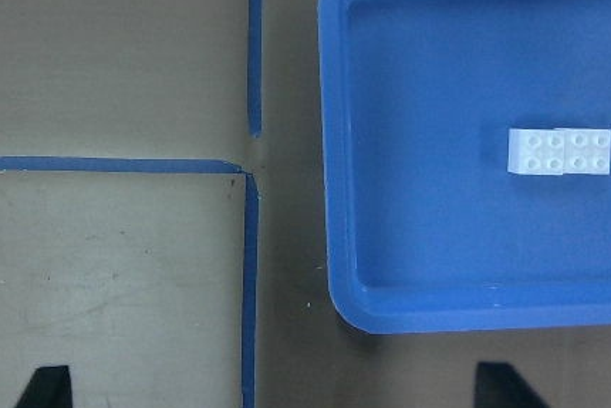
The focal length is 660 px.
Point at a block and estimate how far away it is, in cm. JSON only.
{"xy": [536, 149], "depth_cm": 46.7}
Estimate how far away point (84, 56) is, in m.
0.49
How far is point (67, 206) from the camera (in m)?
0.49
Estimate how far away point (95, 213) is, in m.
0.49
